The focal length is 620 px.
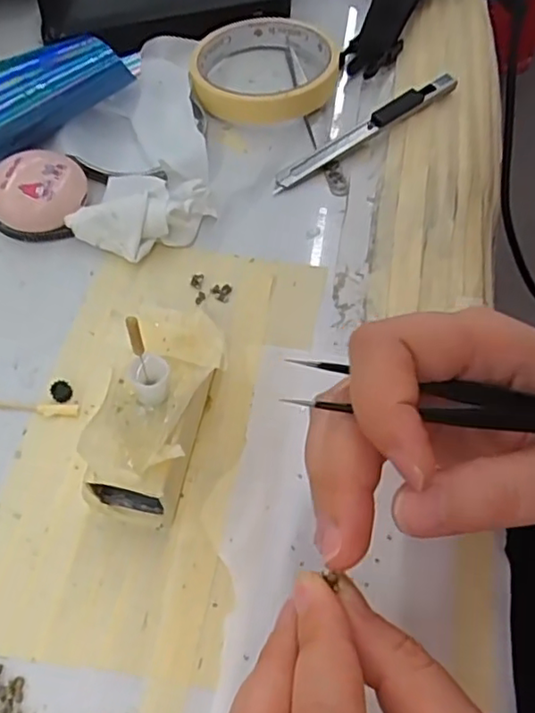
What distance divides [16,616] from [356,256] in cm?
22.2

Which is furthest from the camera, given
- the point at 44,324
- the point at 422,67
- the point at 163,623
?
the point at 422,67

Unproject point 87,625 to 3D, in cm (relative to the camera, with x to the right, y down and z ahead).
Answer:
(-6.5, 9.8, 22.1)

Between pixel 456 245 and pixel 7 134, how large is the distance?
239 millimetres

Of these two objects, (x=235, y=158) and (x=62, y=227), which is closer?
(x=62, y=227)

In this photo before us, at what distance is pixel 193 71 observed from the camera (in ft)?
1.203

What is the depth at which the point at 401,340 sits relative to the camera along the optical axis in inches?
6.74

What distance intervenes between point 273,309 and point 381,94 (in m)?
0.186

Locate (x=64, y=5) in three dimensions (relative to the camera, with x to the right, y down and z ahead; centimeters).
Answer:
(-12.7, -21.8, 38.7)

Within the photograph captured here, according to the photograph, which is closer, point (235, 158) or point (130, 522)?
point (130, 522)

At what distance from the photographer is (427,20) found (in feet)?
1.351

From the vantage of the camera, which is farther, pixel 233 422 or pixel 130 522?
pixel 233 422

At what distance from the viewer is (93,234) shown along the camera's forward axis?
0.303 metres

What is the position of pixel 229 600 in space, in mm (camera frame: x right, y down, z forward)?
(-14, 91, 228)

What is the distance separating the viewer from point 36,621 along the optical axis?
0.723ft

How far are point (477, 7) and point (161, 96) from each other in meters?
0.246

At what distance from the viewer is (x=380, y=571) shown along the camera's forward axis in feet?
0.773

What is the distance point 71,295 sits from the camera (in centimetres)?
29.9

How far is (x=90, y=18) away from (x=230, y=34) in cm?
8.7

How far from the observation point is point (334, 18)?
18.21 inches

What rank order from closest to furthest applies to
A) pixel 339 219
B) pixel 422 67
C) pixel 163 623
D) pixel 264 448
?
pixel 163 623, pixel 264 448, pixel 339 219, pixel 422 67

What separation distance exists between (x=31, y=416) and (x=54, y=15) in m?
0.267

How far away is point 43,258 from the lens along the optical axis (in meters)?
0.311
